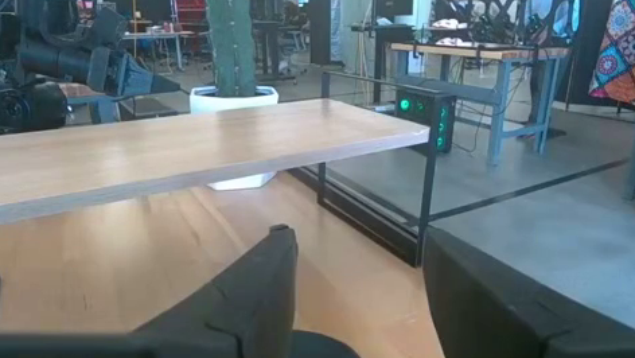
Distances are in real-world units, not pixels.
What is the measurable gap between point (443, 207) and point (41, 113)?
2297 millimetres

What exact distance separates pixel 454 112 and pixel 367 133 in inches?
130.36

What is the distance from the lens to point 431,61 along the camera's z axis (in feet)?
12.93

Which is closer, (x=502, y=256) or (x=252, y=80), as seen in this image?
(x=252, y=80)

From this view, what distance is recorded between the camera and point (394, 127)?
0.43 meters

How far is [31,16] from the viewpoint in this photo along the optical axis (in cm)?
59.0

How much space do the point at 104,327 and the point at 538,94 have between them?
3.73m

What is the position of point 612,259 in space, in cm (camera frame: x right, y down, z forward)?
(138.5, 37.5, 202.3)

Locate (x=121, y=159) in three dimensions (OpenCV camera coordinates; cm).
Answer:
(-15.0, -1.5, 33.5)

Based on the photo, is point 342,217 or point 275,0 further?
point 275,0

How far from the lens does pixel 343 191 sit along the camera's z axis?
0.60 meters

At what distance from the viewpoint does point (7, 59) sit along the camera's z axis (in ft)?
2.04

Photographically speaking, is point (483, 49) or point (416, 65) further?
point (416, 65)

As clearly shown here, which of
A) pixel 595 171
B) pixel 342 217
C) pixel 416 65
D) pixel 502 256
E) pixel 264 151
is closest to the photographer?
pixel 264 151

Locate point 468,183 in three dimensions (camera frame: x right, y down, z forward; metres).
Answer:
(1.027, 0.033, 2.963)

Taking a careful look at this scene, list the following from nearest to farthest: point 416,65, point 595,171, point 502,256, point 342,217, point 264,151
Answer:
point 264,151, point 342,217, point 502,256, point 595,171, point 416,65

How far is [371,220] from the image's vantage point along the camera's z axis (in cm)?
53.6

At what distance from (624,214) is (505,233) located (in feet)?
2.63

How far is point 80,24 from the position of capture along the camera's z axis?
64.4 cm

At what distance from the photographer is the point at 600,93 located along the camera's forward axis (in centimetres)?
476.0

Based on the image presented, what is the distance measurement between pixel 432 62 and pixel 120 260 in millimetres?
3843

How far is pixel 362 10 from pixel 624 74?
2789 millimetres

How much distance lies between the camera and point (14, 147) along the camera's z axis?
370 millimetres
